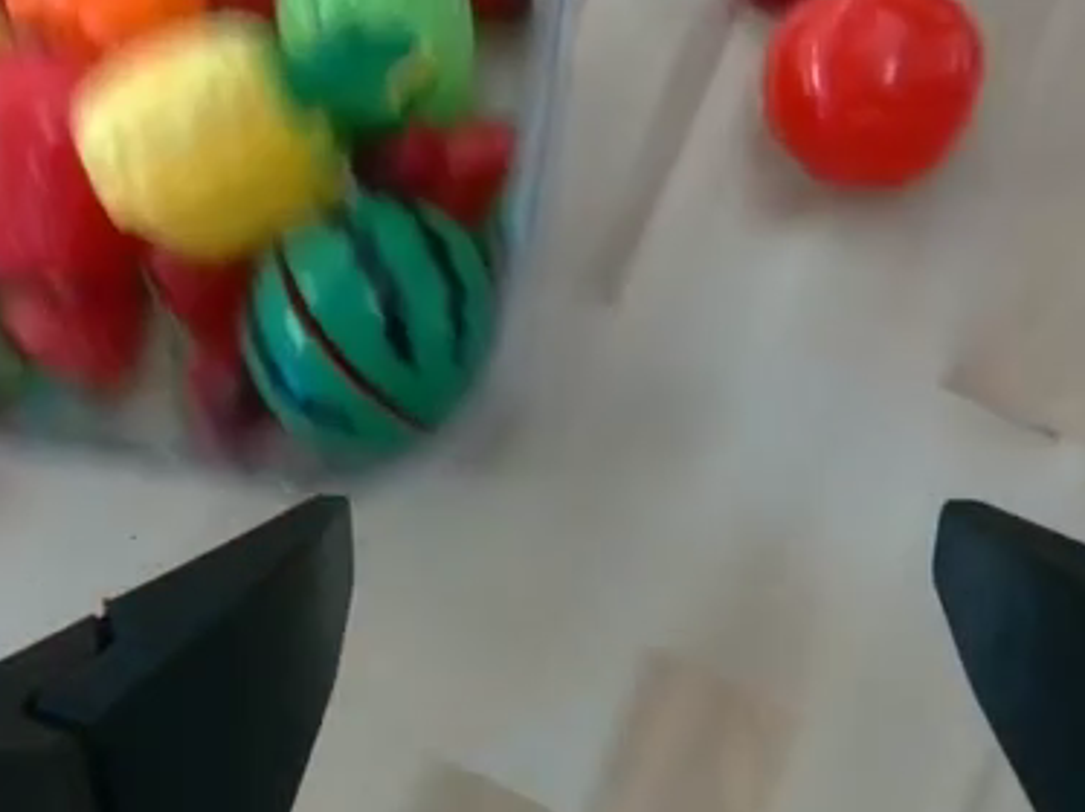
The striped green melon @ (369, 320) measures 6 cm across.
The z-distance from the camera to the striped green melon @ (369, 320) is 20 cm.
